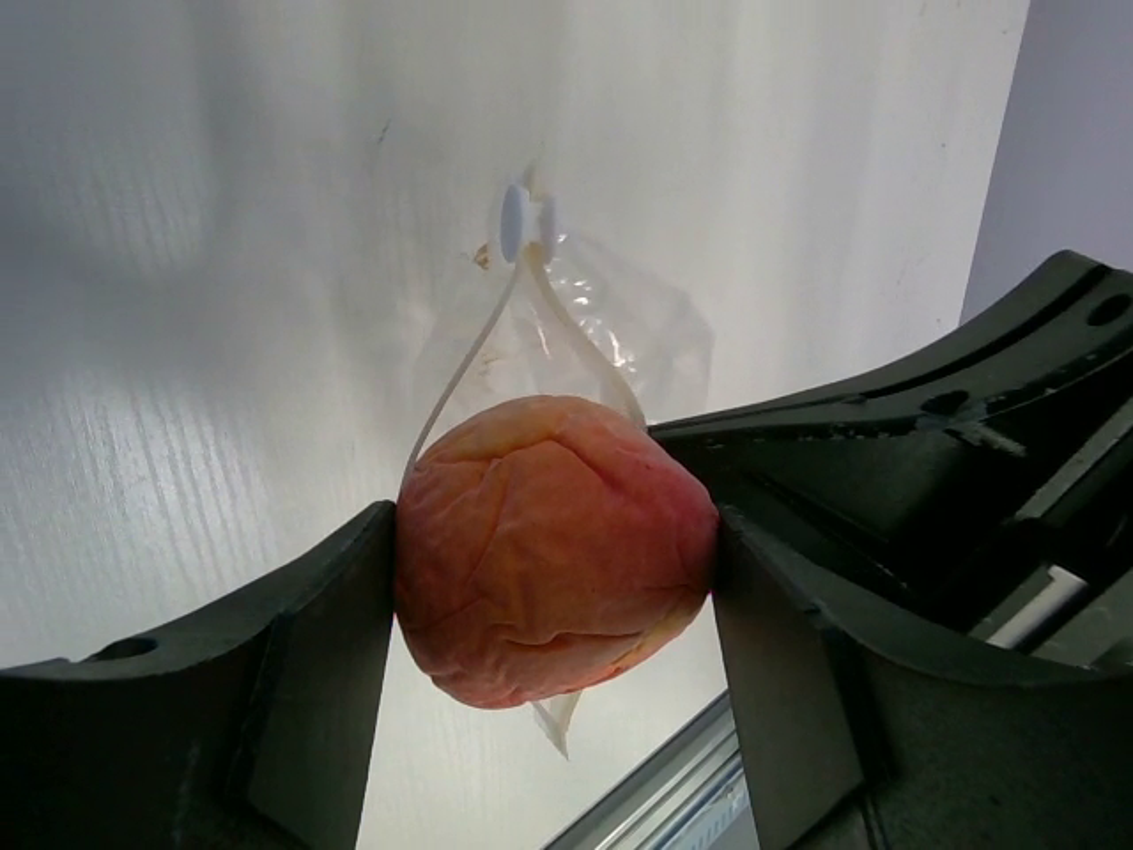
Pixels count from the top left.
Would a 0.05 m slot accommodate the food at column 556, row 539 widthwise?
no

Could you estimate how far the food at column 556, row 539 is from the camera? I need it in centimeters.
approx. 11.9 cm

